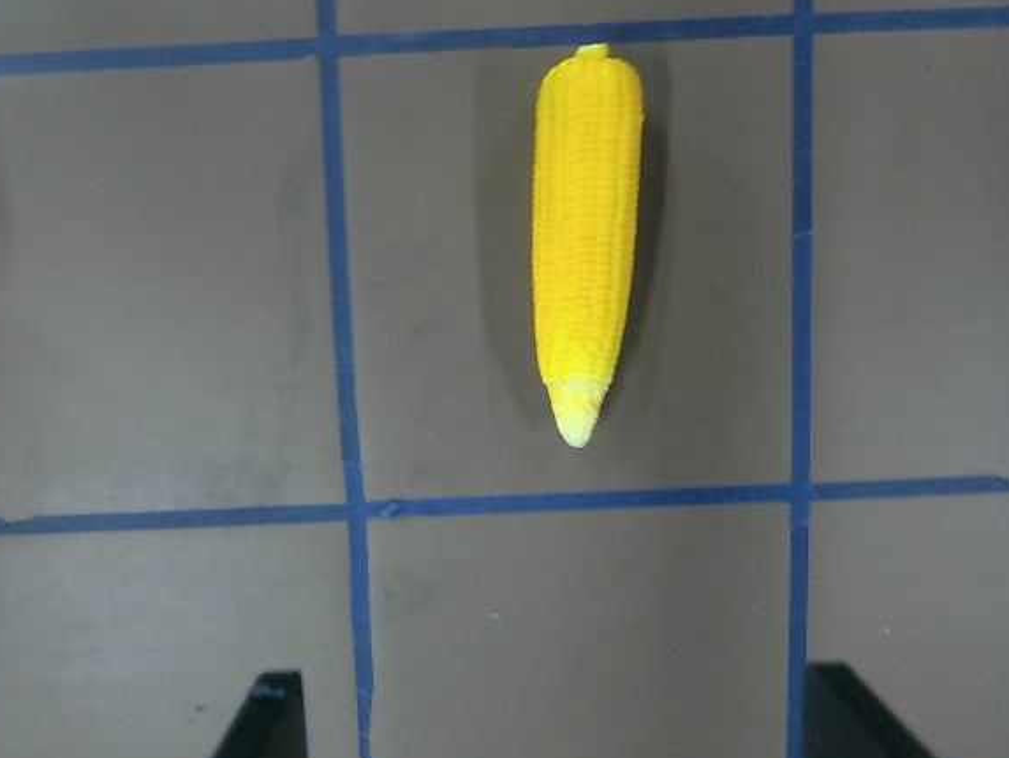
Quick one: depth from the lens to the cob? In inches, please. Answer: 14.4
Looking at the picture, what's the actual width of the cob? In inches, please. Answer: 1.8
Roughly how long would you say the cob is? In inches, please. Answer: 7.4
